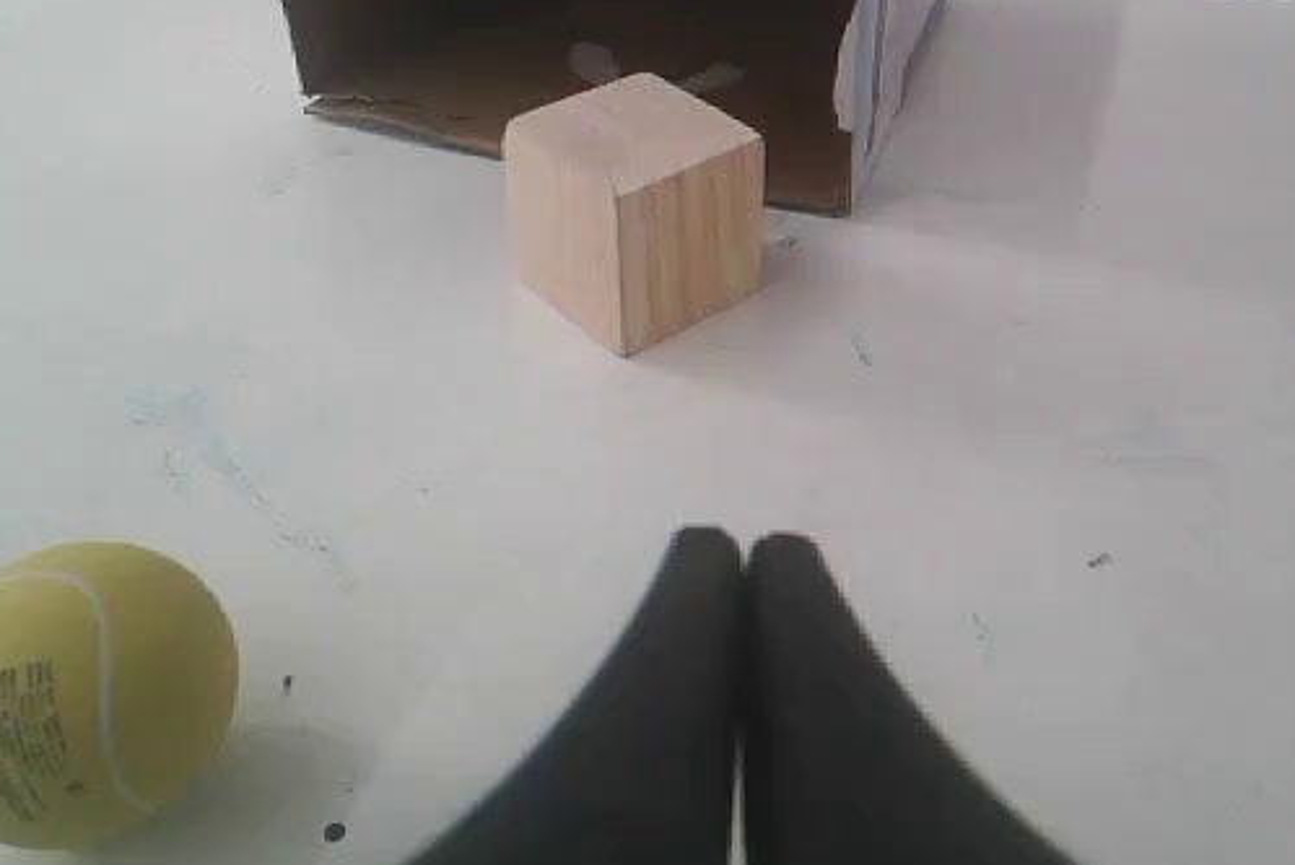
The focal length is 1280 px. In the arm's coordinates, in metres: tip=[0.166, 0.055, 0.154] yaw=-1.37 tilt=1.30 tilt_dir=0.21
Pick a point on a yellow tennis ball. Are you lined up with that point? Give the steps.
Yellow tennis ball: at (76, 687)
Going straight down, the gripper lands: below the image
Error right in the image ≈ -0.125 m
Error up in the image ≈ 0.073 m
Image right, in the arm's axes = (cos(yaw), sin(yaw)) = (cos(-1.37), sin(-1.37)) = (0.199, -0.980)
Image up, in the arm's axes = (-sin(yaw), cos(yaw)) = (0.980, 0.199)
Move = error right × image right + error up × image up = -0.125 × (0.199, -0.980) + 0.073 × (0.980, 0.199) = (0.047, 0.137) m
Goal = tip + move = (0.166, 0.055) + (0.047, 0.137) = (0.213, 0.192) m
Length of the move = √(0.047² + 0.137²) = 0.145 m
Lined up (within 0.02 m)? 0.145 ≥ 0.02, so no
